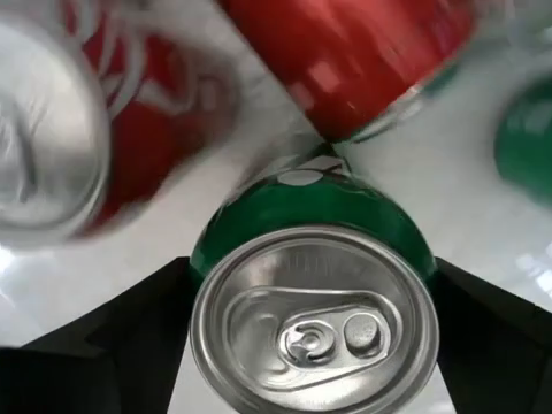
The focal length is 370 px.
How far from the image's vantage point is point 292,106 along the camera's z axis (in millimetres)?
185

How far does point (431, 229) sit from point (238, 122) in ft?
0.38

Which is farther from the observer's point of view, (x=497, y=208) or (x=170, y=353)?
(x=497, y=208)

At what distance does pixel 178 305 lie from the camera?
8.3 cm

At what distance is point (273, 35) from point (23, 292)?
0.23 meters

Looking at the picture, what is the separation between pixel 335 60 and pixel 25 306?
0.25m

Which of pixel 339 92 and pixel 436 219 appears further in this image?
pixel 436 219

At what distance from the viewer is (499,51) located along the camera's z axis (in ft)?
0.57

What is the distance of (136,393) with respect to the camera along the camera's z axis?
64 millimetres

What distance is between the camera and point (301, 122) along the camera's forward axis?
18.8cm

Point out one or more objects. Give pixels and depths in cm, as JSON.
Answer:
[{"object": "green canned beverage", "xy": [313, 219], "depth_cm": 7.9}]

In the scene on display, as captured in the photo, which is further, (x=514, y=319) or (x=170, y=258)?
(x=170, y=258)

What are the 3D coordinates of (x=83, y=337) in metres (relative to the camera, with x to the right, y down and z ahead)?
(-0.032, 0.021, 0.058)

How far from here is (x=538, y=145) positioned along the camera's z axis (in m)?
0.14

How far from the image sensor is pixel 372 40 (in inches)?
4.61

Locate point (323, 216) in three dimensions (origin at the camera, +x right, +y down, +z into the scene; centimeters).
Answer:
(1.0, 0.2, 7.9)

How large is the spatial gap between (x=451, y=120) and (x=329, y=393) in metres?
0.15

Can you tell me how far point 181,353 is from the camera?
0.09 m
